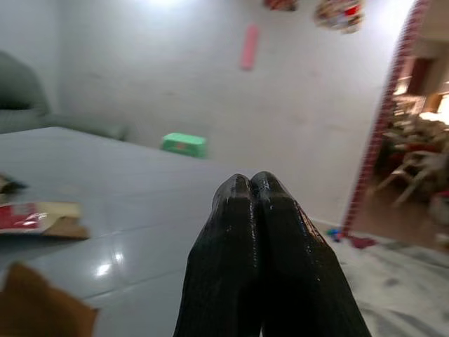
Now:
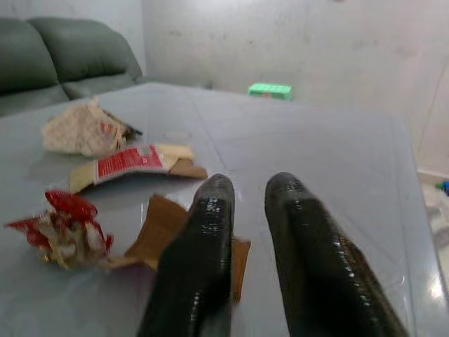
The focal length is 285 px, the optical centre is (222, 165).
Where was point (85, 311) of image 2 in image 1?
out of view
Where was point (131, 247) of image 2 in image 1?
out of view
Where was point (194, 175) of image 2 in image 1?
[75, 236]
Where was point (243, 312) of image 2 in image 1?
out of view
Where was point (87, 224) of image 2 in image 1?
out of view
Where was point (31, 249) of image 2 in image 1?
out of view
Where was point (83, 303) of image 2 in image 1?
out of view
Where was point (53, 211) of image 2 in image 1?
out of view
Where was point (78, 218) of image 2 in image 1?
out of view
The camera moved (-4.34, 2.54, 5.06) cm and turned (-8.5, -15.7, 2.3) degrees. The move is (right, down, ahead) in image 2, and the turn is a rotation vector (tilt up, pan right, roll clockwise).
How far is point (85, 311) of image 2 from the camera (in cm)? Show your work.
Match in image 1: out of view, so can't triangulate
Depth: about 19.8 cm
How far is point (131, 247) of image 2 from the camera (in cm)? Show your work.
Match in image 1: out of view, so can't triangulate
Depth: about 24.5 cm
